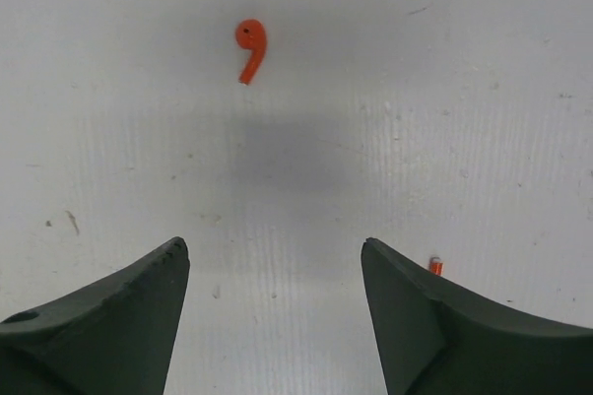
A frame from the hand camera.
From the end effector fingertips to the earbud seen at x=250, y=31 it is 11.8 centimetres.
